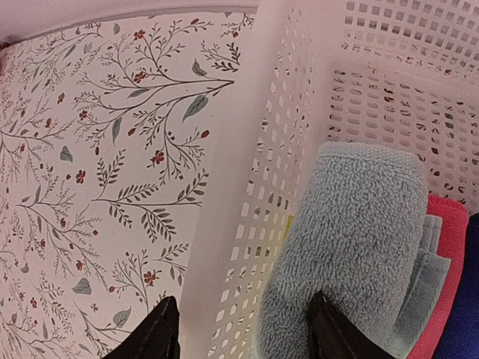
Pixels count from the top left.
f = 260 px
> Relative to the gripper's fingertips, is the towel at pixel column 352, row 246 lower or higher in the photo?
higher
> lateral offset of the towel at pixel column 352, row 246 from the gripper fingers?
0.039 metres to the right
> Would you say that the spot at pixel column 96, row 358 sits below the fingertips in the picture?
yes
